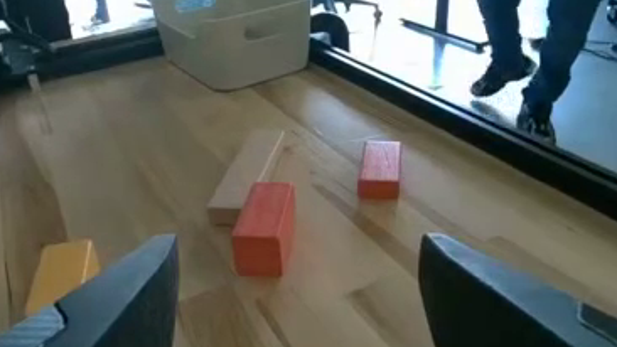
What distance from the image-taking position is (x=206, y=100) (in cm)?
58.5

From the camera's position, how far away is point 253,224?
33.2cm

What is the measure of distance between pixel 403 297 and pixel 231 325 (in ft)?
0.324

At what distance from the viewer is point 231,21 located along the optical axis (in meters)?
0.555

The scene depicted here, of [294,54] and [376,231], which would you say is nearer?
[376,231]

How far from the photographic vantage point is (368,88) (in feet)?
1.919

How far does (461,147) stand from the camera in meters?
0.470

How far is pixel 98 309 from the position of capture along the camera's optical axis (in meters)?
0.071

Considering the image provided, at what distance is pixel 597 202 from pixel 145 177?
13.10 inches

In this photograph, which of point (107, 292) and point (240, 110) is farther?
point (240, 110)

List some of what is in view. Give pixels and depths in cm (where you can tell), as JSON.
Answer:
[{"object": "red block", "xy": [263, 228], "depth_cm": 32.8}, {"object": "plank", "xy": [246, 176]}]

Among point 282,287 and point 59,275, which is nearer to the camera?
point 59,275

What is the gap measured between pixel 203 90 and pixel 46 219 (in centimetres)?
26.2

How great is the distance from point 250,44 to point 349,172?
21.9 centimetres

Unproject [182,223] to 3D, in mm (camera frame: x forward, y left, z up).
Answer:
(388, 91, -36)

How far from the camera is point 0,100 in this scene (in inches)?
24.24

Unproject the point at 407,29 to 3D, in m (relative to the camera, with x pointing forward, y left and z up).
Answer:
(3.784, -0.660, 0.982)

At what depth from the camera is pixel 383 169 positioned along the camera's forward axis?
0.410 meters
